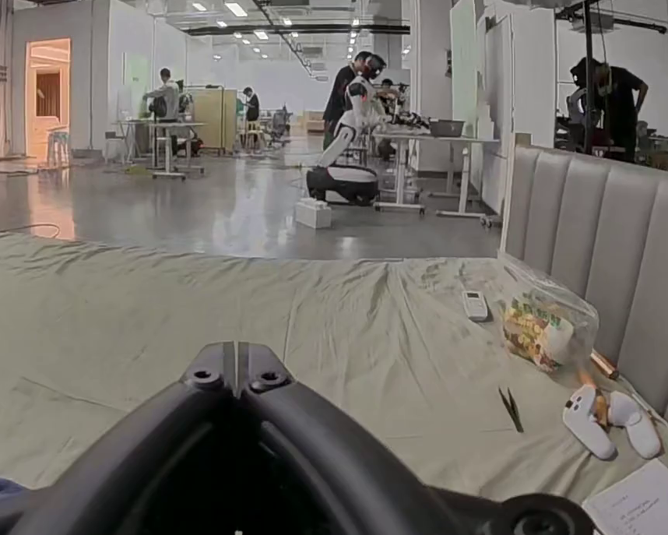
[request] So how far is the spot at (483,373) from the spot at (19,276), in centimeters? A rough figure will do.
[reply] 110cm.
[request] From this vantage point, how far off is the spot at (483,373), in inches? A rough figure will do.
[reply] 30in.
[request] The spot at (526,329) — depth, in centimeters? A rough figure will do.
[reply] 76cm.
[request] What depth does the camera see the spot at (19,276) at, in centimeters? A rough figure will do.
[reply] 96cm.
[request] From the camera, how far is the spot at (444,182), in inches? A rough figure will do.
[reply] 225in.
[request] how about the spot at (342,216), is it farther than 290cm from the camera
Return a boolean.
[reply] True
